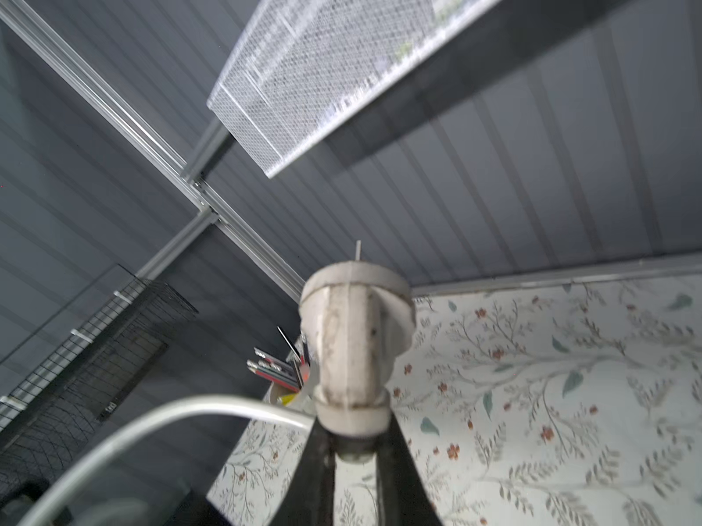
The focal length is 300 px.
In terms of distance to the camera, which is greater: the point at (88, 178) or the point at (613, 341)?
Probably the point at (88, 178).
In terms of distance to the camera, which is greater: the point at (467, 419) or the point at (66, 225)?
Probably the point at (66, 225).
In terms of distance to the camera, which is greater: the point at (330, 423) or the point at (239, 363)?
Probably the point at (239, 363).
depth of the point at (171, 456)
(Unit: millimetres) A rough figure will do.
Depth: 651 millimetres.
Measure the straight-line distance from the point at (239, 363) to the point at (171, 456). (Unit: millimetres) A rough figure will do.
Just about 213 millimetres.
